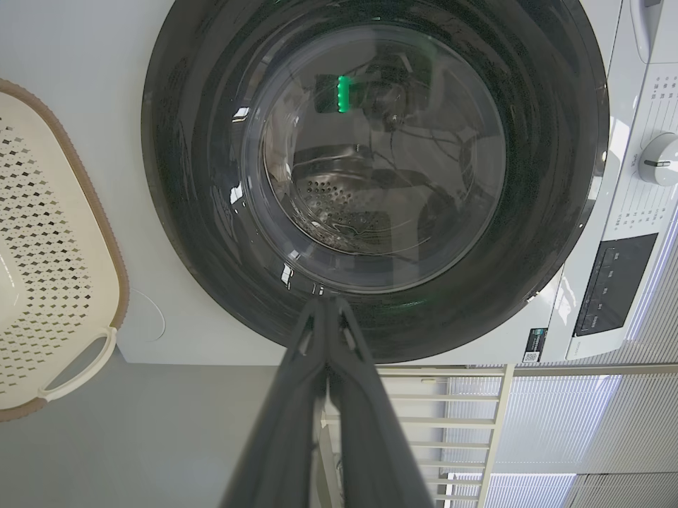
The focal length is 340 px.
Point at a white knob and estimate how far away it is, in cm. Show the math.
Pixel: (671, 152)
Edge pixels: (661, 184), (675, 134)
Span in the image = sqrt((675 - 661)^2 + (184 - 134)^2) = 52 px
Actual span ≈ 4.8 cm
Distance = focal length * actual span / span in the image = 340 * 4.8 / 52 = 31.4 cm
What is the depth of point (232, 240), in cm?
39.3
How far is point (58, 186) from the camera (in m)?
0.377
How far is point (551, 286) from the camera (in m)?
0.392
